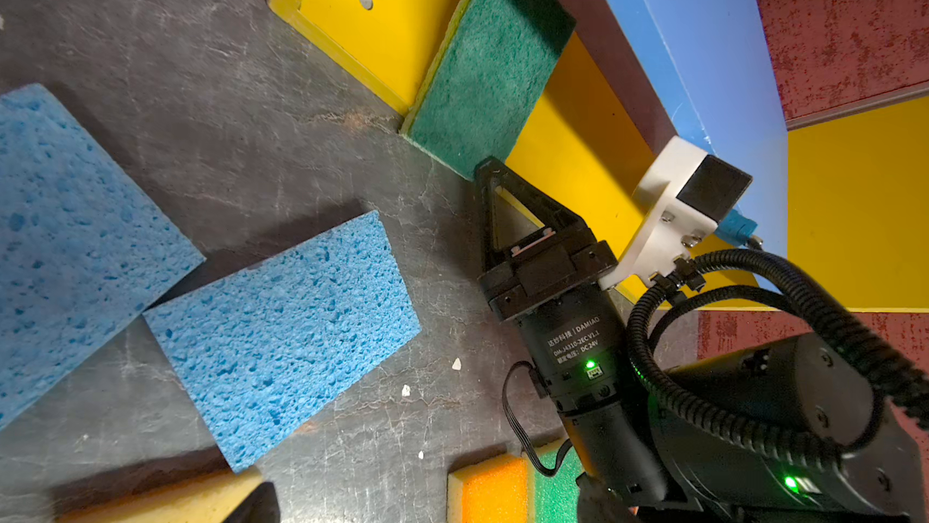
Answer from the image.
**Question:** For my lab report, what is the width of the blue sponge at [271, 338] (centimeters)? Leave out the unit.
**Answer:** 7.3

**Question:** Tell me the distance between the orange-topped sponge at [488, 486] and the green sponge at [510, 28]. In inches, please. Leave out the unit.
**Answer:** 11.4

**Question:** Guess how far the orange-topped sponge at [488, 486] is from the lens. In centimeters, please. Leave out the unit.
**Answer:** 26.2

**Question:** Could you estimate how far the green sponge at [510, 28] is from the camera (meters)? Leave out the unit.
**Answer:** 0.239

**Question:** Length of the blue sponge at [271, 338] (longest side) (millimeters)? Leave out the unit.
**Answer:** 117

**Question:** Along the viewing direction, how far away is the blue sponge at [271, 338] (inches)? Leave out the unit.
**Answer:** 6.8

